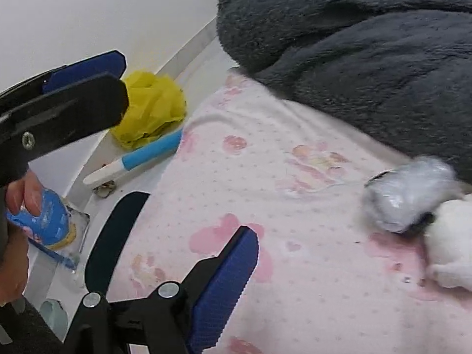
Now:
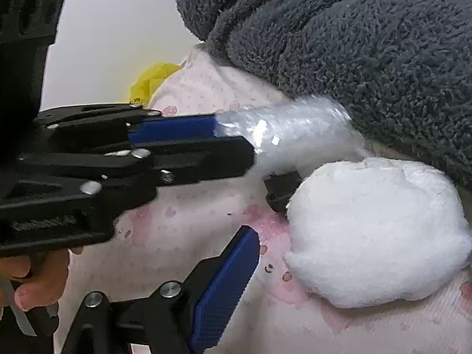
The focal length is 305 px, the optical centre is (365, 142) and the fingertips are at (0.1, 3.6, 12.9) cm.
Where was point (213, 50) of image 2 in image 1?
[274, 83]
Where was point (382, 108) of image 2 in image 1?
out of view
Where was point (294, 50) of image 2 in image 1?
[398, 106]
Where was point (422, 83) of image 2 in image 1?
out of view
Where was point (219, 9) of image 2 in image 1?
[286, 45]
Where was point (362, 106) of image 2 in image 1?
[464, 158]
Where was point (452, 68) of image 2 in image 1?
out of view
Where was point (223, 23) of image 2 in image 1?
[298, 61]
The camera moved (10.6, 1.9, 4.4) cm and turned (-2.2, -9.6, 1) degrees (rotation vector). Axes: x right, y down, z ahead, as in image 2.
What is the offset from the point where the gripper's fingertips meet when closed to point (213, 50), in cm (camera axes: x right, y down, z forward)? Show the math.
Match in image 1: (274, 83)
Lens distortion: too large to triangulate
Estimated depth ~ 26.2 cm
Right of the camera ~ -15.0 cm
Down from the camera ~ -9.1 cm
Offset = (right, down, depth) - fingertips = (-15.0, -9.1, 26.2) - (0.1, 3.6, 12.9) = (-15.1, -12.7, 13.3) cm
Between the fingers? no
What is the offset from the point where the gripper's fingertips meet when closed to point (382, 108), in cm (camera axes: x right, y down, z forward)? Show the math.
Match in image 1: out of view, so can't triangulate
Estimated depth ~ 13.8 cm
Right of the camera = (x - centre x) * depth / focal length = (382 - 365) * 13.8 / 305 = 0.8 cm
Down from the camera = (y - centre y) * depth / focal length = (108 - 142) * 13.8 / 305 = -1.5 cm
Offset = (right, down, depth) - fingertips = (0.8, -1.5, 13.8) - (0.1, 3.6, 12.9) = (0.7, -5.1, 0.9) cm
Between the fingers? no
